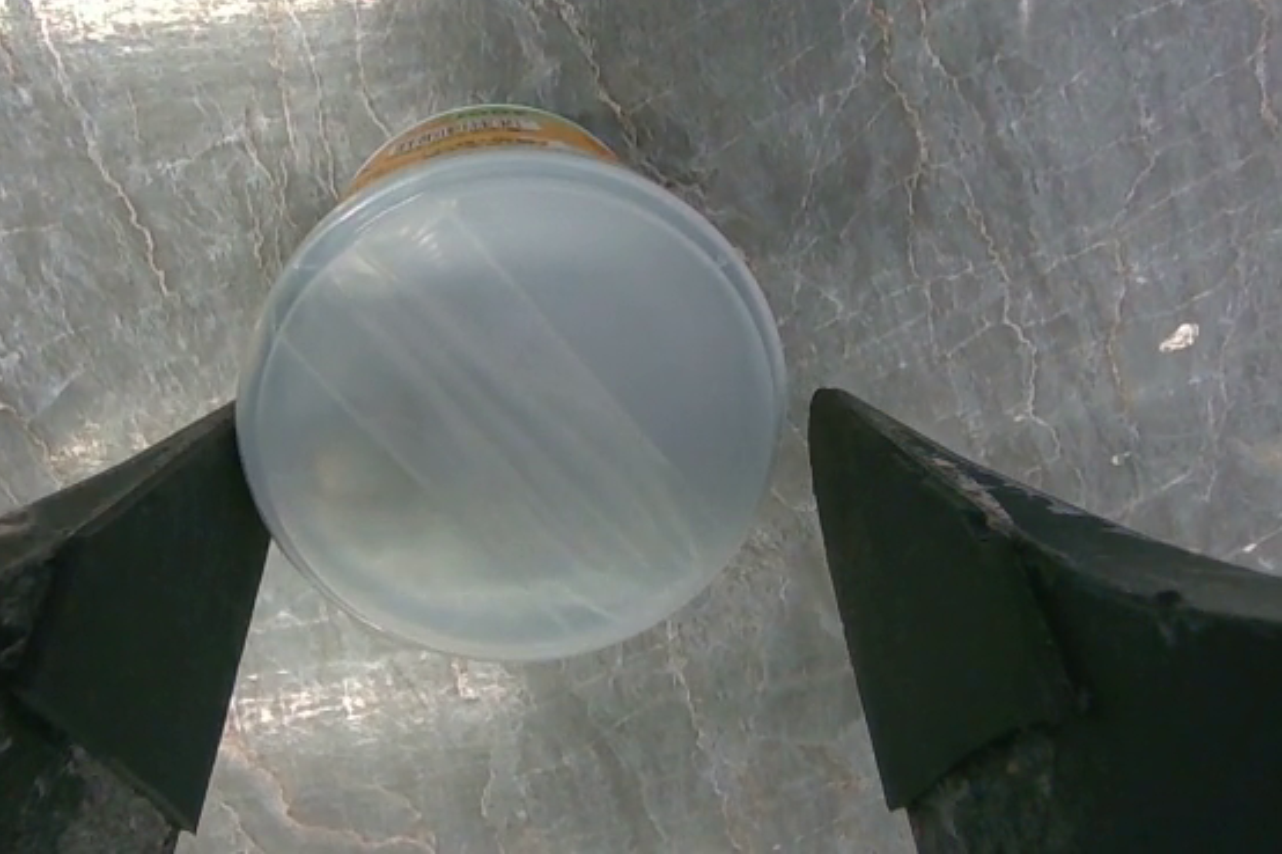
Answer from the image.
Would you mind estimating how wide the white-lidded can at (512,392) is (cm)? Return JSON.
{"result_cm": 7.4}
